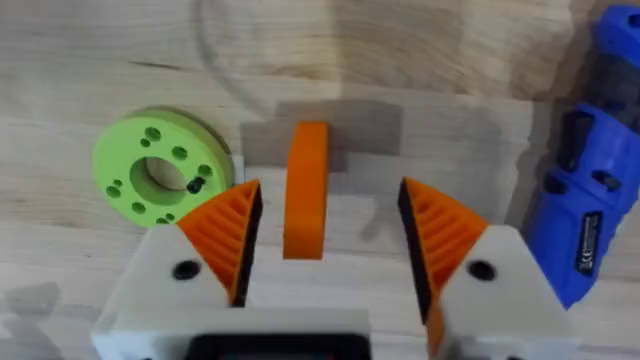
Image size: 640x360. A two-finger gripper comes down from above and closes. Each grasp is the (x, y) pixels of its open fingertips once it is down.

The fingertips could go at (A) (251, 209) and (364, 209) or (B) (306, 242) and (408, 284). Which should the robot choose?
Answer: A

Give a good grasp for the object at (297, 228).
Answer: [[267, 193], [345, 194]]

